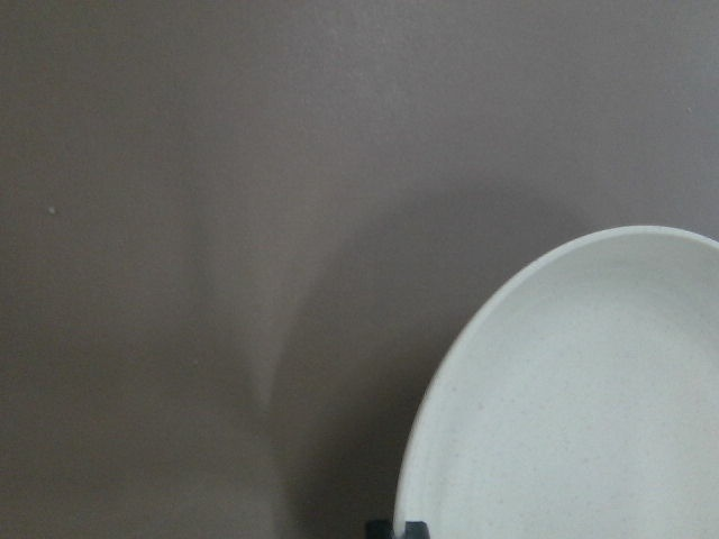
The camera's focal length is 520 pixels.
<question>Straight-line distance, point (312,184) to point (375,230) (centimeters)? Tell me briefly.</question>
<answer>The estimated distance from point (375,230) to point (312,184) is 3.0 cm.</answer>
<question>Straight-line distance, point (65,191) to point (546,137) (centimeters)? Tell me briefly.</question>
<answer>The estimated distance from point (546,137) to point (65,191) is 19.7 cm.</answer>
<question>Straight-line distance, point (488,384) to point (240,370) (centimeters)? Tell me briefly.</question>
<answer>The estimated distance from point (240,370) to point (488,384) is 8.7 cm.</answer>
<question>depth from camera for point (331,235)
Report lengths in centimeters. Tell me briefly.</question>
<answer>By my estimate, point (331,235) is 19.8 cm from the camera.</answer>
